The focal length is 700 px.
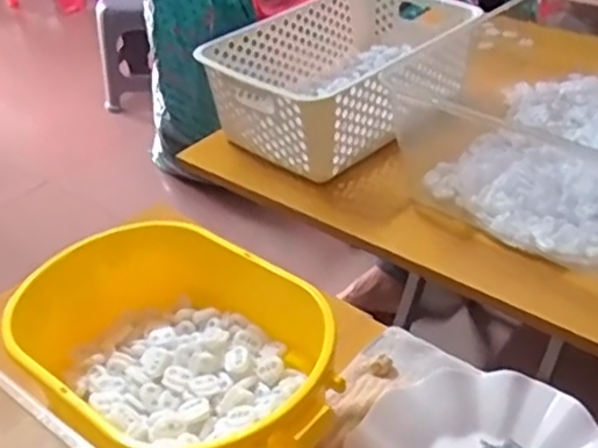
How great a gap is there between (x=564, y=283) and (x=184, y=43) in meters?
1.063

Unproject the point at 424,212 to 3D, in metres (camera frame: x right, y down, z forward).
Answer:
(0.126, -0.011, 0.700)

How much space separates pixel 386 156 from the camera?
790mm

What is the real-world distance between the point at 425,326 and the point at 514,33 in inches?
19.37

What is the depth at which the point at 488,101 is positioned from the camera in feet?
2.931

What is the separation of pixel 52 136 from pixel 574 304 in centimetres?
179.1

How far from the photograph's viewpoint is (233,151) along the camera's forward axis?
85.1 cm

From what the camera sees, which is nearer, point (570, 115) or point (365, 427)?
point (365, 427)

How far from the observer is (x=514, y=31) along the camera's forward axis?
3.413 feet

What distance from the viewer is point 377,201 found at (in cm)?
73.3

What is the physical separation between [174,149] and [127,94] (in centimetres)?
55.0

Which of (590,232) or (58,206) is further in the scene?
(58,206)

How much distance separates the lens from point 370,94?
740 mm

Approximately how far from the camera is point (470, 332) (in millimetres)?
1150

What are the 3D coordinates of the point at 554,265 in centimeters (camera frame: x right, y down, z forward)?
(23.0, 3.7, 62.1)

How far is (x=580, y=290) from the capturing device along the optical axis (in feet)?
1.972

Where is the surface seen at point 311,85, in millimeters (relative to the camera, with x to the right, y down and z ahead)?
(16, -176, 893)

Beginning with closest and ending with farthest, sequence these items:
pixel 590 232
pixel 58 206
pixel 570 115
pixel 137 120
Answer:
pixel 590 232
pixel 570 115
pixel 58 206
pixel 137 120

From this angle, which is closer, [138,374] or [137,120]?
[138,374]

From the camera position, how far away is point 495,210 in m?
0.678

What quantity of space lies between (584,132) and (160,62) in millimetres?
979

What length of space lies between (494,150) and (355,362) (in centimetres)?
32.3

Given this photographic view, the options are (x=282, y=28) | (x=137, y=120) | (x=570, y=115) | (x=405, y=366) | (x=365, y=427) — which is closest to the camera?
(x=365, y=427)
